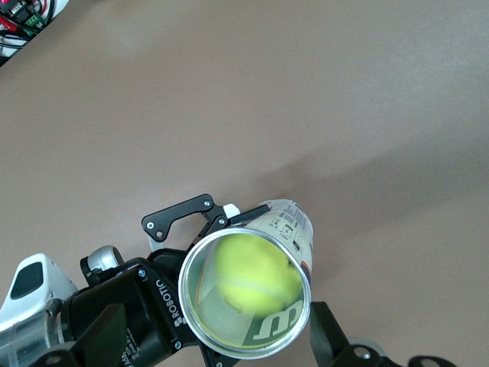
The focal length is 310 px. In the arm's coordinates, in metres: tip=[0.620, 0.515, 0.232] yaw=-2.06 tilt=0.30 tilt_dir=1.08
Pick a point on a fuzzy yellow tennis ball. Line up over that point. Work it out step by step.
Fuzzy yellow tennis ball: pixel (259, 281)
Where the gripper would land: (240, 279)
Offset right in the picture ≈ 0.013 m
Offset up in the picture ≈ 0.000 m
Picture right, in the arm's axes = (cos(yaw), sin(yaw)) = (cos(-2.06), sin(-2.06)) = (-0.470, -0.883)
Picture up, in the arm's axes = (-sin(yaw), cos(yaw)) = (0.883, -0.470)
Move = offset right * picture right + offset up * picture up = 0.013 * (-0.470, -0.883) + 0.000 * (0.883, -0.470) = (-0.006, -0.011) m
Goal = tip + move = (0.620, 0.515) + (-0.006, -0.011) = (0.614, 0.504) m
Distance to move = sqrt((-0.006)^2 + (-0.011)^2) = 0.013 m
Lined up already (within 0.02 m)? 0.013 < 0.02, so yes
